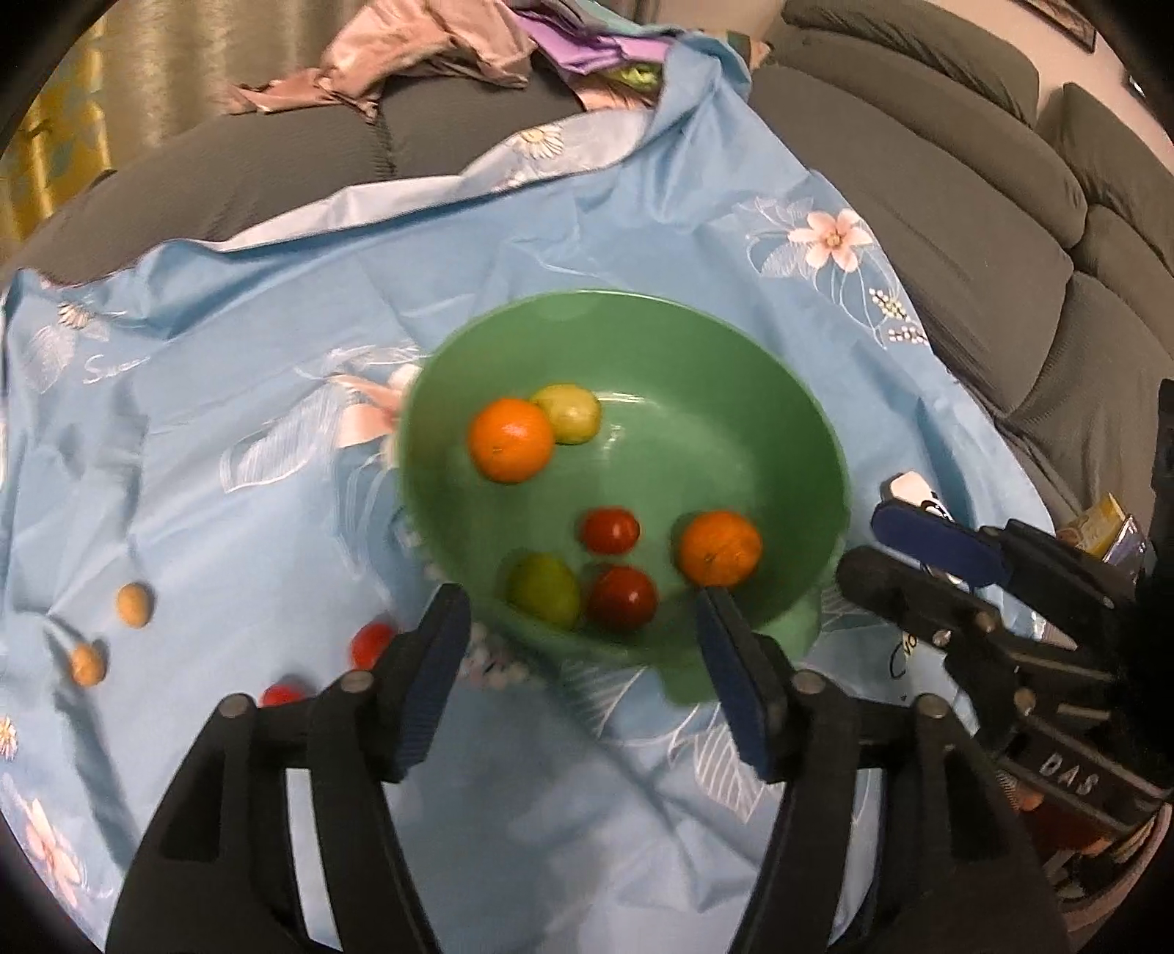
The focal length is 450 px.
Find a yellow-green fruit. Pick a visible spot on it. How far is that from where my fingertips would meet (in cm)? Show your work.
Where the fingertips would meet: pixel (587, 596), depth ≈ 13.1 cm
Yellow-green fruit: pixel (572, 412), depth ≈ 25.5 cm
Forward = object depth − fingertip depth = 25.5 − 13.1 = 12.4 cm
Right of the fingertips ≈ -0.9 cm
Down from the fingertips ≈ -7.3 cm
Distance = √(forward² + right² + down²) = √(12.4² + (-0.9)² + (-7.3)²) = 14.4 cm
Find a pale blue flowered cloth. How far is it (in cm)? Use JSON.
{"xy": [283, 561], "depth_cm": 20.2}
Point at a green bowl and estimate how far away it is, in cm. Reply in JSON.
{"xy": [706, 425], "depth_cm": 28.1}
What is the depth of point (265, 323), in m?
0.312
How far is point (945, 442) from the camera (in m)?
0.309
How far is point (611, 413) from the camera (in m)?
0.284
